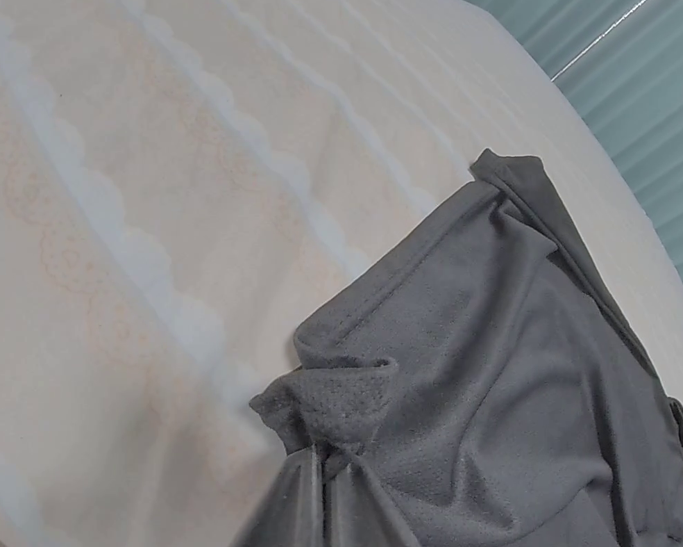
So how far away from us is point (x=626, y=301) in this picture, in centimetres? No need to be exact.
38 centimetres
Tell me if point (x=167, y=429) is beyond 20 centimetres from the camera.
no
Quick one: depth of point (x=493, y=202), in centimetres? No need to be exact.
24 centimetres
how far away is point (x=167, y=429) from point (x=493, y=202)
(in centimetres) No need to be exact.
24 centimetres
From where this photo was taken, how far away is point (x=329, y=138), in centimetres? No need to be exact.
19 centimetres
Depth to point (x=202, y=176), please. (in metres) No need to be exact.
0.14 metres
